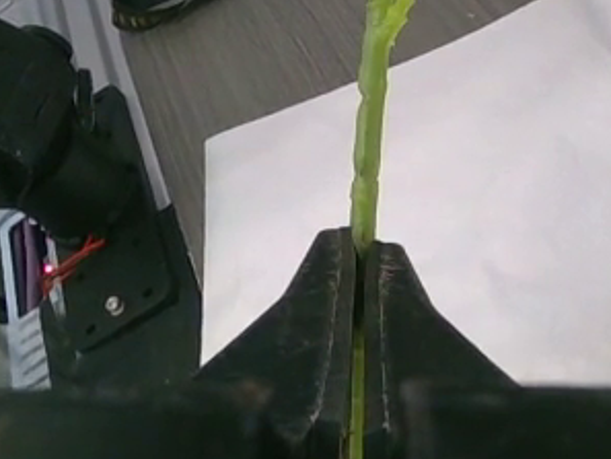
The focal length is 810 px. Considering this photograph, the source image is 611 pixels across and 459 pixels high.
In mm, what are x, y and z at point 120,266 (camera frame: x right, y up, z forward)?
(-109, -21, 492)

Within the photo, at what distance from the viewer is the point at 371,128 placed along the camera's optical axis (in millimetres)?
143

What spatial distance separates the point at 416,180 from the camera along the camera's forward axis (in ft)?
1.401

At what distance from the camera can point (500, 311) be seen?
0.369m

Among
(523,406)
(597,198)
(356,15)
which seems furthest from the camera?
(356,15)

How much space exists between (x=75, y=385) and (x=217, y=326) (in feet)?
0.297

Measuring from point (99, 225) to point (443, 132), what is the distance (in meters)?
0.214

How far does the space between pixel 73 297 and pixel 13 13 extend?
0.337 m

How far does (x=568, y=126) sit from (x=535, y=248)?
6.9 cm

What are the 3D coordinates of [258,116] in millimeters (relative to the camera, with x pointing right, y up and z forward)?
(-29, 72, 510)

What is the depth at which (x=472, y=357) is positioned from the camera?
3.59 inches

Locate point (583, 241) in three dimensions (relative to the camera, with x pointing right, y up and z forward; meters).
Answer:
(0.129, -0.006, 0.365)

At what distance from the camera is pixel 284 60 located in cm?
52.5

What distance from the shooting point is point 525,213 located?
15.21 inches

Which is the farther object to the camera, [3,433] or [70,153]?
[70,153]

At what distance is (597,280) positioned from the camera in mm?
353

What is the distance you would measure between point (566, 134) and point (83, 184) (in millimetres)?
272

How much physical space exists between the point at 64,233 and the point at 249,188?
4.55 inches

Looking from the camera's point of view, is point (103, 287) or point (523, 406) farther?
point (103, 287)

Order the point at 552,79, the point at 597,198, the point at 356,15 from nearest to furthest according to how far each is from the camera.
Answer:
the point at 597,198, the point at 552,79, the point at 356,15

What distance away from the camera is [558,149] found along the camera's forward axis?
15.52 inches

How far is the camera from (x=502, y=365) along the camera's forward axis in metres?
0.357

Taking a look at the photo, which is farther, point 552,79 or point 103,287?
point 103,287
